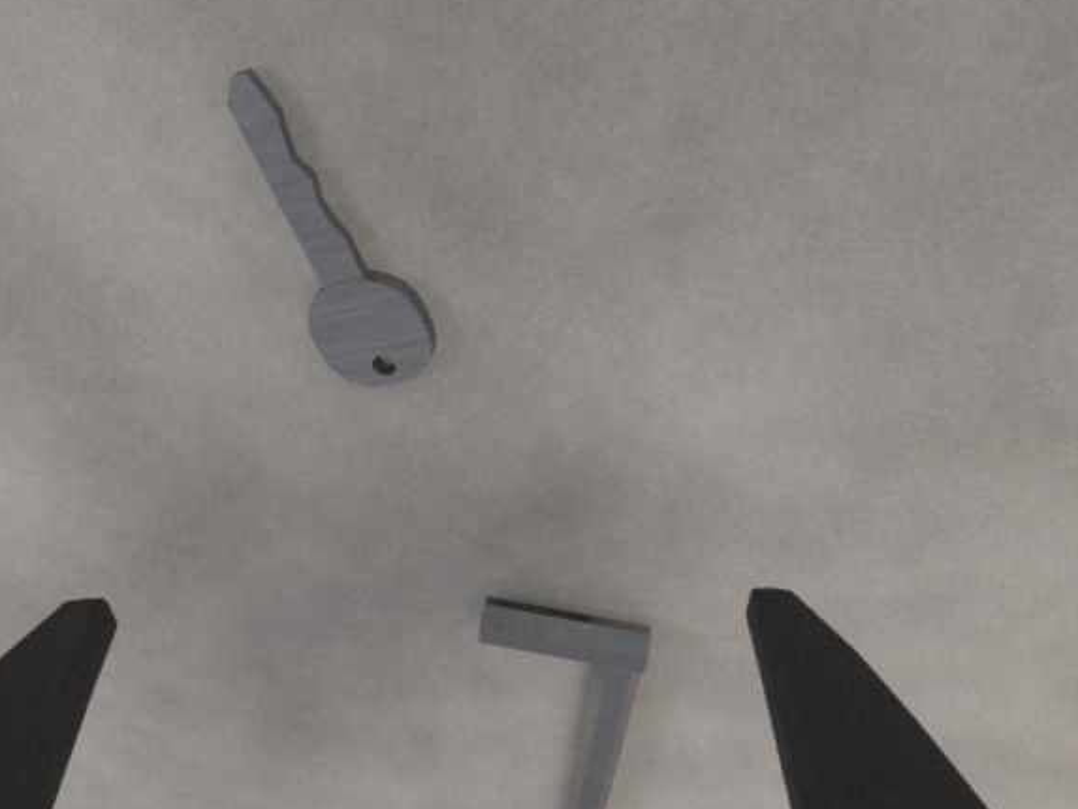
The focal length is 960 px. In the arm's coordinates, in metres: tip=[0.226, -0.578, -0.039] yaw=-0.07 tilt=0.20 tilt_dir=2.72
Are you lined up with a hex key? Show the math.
Hex key: at (604, 702)
Spot straight below the gripper: (515, 337)
Gap right in the picture ≈ 0.019 m
Gap up in the picture ≈ -0.082 m
Picture right, in the arm's axes = (cos(yaw), sin(yaw)) = (cos(-0.07), sin(-0.07)) = (0.998, -0.070)
Picture up, in the arm's axes = (-sin(yaw), cos(yaw)) = (0.070, 0.998)
Move = gap right × picture right + gap up × picture up = 0.019 × (0.998, -0.070) + (-0.082) × (0.070, 0.998) = (0.013, -0.083) m
New position = tip + move = (0.226, -0.578) + (0.013, -0.083) = (0.239, -0.661) m
Distance to move = √(0.013² + (-0.083)²) = 0.084 m
Lined up (within 0.02 m)? 0.084 ≥ 0.02, so no
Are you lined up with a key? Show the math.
Key: at (348, 292)
Spot straight below the gripper: (515, 337)
Gap right in the picture ≈ -0.026 m
Gap up in the picture ≈ 0.008 m
Picture right, in the arm's axes = (cos(yaw), sin(yaw)) = (cos(-0.07), sin(-0.07)) = (0.998, -0.070)
Picture up, in the arm's axes = (-sin(yaw), cos(yaw)) = (0.070, 0.998)
Move = gap right × picture right + gap up × picture up = -0.026 × (0.998, -0.070) + 0.008 × (0.070, 0.998) = (-0.025, 0.010) m
New position = tip + move = (0.226, -0.578) + (-0.025, 0.010) = (0.201, -0.568) m
Distance to move = √((-0.025)² + 0.010²) = 0.027 m
Lined up (within 0.02 m)? 0.027 ≥ 0.02, so no
